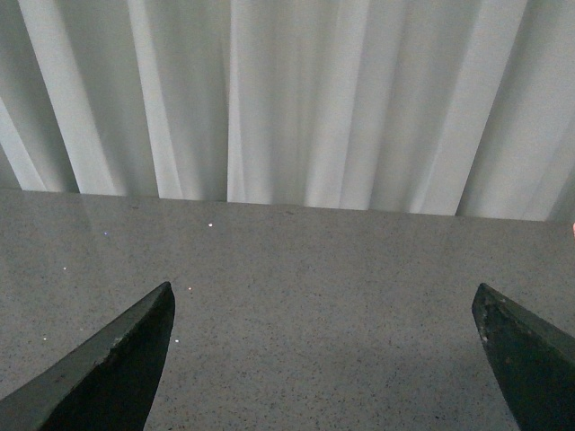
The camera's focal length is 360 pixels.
(1) Range to the spot at (247,275)? Roughly is fine.
Solution: 52cm
(2) Which lies at the greater depth: the spot at (391,262) or the spot at (359,209)?
Solution: the spot at (359,209)
(3) Give me the depth of the spot at (352,366). Roughly is fine.
Solution: 39cm
(4) Say how far the spot at (384,373) is from the spot at (352,366). Roughly is fine.
Solution: 3cm
